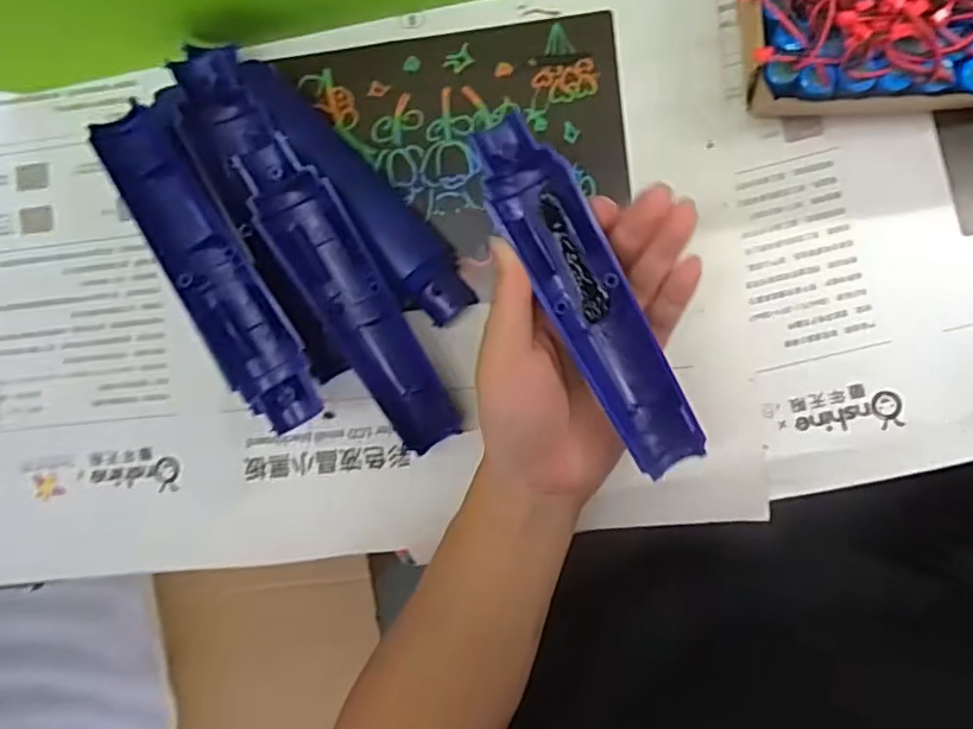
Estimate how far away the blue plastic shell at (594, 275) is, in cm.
29.5
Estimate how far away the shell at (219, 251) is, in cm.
32.0
